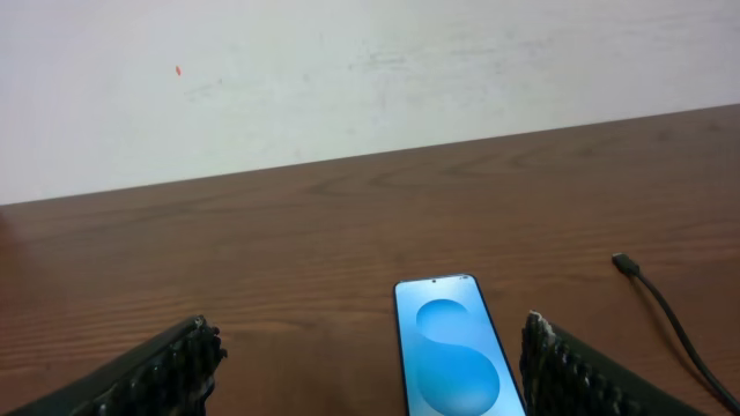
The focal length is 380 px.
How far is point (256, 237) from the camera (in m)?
0.442
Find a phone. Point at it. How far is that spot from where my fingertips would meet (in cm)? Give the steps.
Where the fingertips would meet: at (369, 341), depth ≈ 9.5 cm
Phone: at (458, 380), depth ≈ 25.2 cm
Ahead = object depth - fingertip depth = 25.2 - 9.5 = 15.7 cm
Right of the fingertips ≈ 5.8 cm
Down from the fingertips ≈ 8.2 cm
Straight-line distance = sqrt(ahead^2 + right^2 + down^2) = sqrt(15.7^2 + 5.8^2 + 8.2^2) = 18.6 cm
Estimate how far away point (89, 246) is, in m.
0.461
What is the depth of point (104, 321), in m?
0.345
